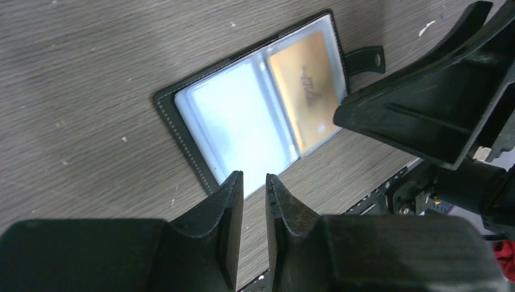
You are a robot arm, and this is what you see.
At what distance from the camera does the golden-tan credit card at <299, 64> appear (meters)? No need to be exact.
0.20 m.
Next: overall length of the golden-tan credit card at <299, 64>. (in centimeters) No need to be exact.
9 cm.
